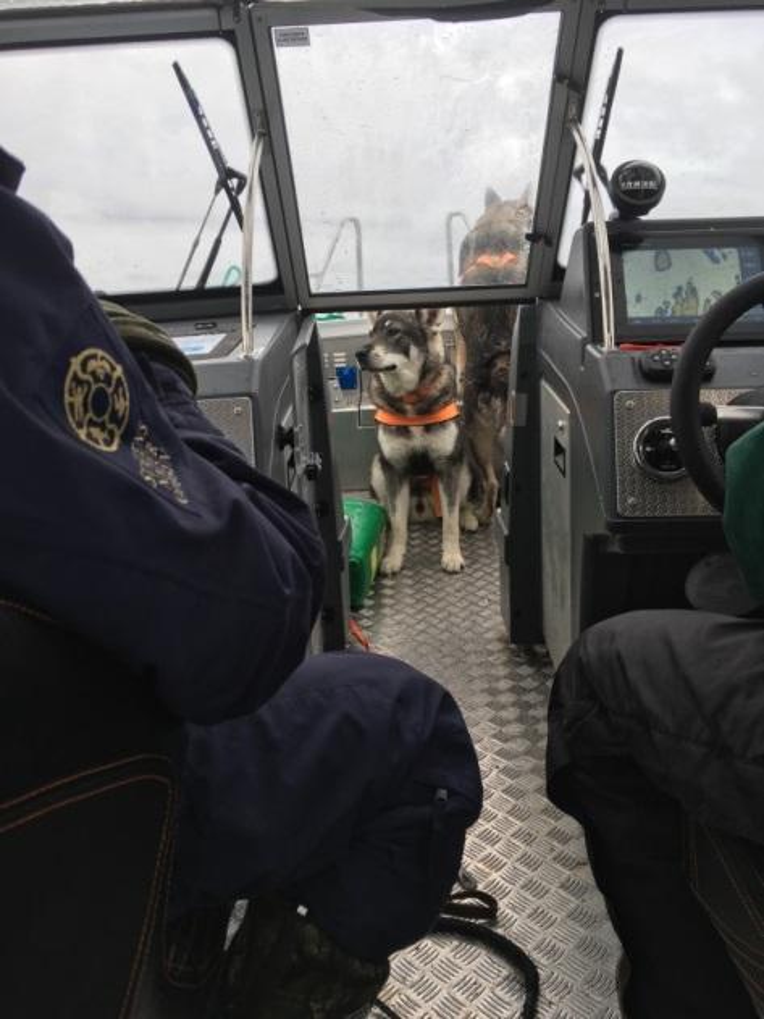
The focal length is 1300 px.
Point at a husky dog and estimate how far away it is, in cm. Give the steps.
Pixel: (491, 330)
Opposite edges: (478, 517), (498, 197)
Apparent size = √((498 - 478)² + (517 - 197)²) = 321 px
Physical size ≈ 92.7 cm
Depth = focal length · physical size / apparent size = 1300 · 92.7 / 321 = 375.4 cm
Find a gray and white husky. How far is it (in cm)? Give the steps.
Pixel: (415, 430)
Opposite edges: (402, 314), (448, 572)
Apparent size = √((448 - 402)² + (572 - 314)²) = 262 px
Physical size ≈ 74.3 cm
Depth = focal length · physical size / apparent size = 1300 · 74.3 / 262 = 368.7 cm
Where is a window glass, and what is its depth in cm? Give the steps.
Pixel: (409, 139)
Opposite edges: (309, 272), (545, 13)
Apparent size = √((545 - 309)² + (272 - 13)²) = 350 px
Physical size ≈ 73.9 cm
Depth = focal length · physical size / apparent size = 1300 · 73.9 / 350 = 274.5 cm
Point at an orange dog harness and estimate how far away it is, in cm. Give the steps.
Pixel: (419, 417)
Opposite edges: (375, 420), (459, 412)
Apparent size = √((459 - 375)² + (420 - 412)²) = 84 px
Physical size ≈ 23.9 cm
Depth = focal length · physical size / apparent size = 1300 · 23.9 / 84 = 369.9 cm
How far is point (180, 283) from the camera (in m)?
2.838
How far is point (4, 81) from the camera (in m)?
2.589
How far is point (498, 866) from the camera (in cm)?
247.3
